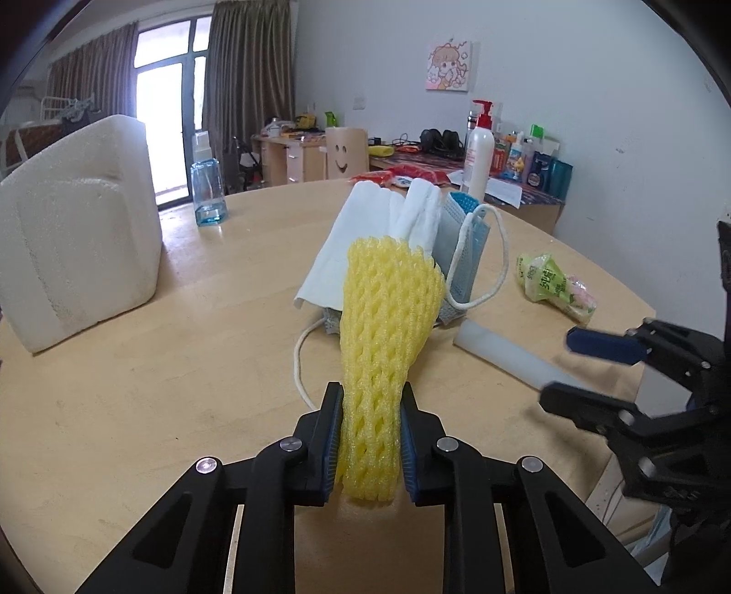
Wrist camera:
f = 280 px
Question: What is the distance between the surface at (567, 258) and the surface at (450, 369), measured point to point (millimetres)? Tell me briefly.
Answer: Close to 317 millimetres.

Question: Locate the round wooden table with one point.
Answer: (137, 411)

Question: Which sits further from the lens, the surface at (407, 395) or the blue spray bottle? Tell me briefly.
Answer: The blue spray bottle is further.

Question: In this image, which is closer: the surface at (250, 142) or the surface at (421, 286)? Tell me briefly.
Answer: Should be the surface at (421, 286).

